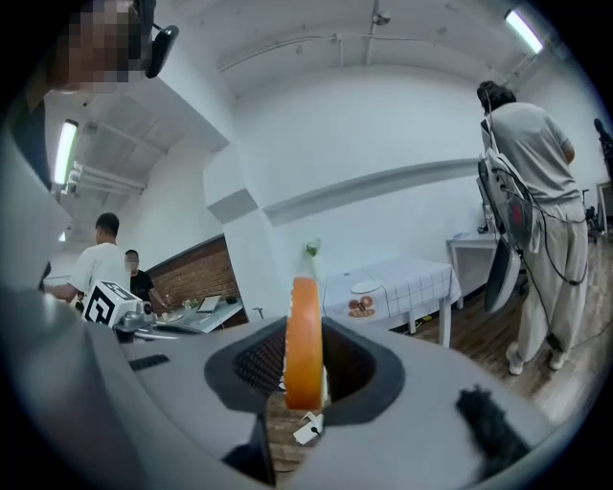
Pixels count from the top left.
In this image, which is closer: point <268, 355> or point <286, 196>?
point <268, 355>
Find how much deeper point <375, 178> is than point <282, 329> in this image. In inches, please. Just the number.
38.2
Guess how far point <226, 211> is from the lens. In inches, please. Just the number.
40.2
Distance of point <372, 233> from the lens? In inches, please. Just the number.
43.3
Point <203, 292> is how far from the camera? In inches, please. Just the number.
50.7
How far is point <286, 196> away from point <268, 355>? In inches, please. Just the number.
41.5
